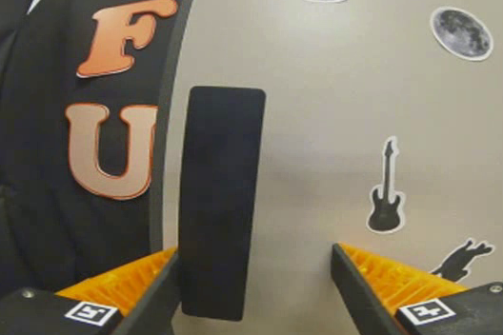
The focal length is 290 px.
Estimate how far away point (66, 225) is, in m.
0.512
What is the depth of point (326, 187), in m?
0.154
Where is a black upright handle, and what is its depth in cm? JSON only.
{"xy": [220, 203], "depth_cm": 12.4}
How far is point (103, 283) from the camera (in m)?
0.092
